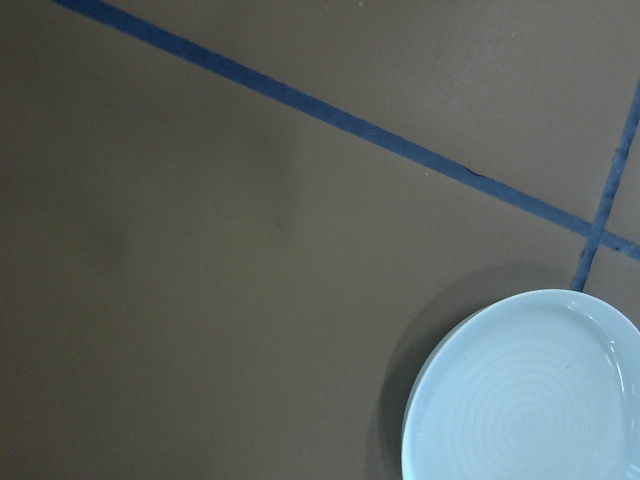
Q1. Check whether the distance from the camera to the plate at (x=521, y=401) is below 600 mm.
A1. Yes

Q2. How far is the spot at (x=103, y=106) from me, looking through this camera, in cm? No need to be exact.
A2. 23 cm

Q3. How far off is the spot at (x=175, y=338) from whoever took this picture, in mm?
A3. 248 mm

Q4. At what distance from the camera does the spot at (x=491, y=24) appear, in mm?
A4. 276 mm

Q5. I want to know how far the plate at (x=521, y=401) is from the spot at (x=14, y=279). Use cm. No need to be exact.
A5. 30 cm

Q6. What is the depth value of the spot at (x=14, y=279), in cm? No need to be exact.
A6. 23 cm

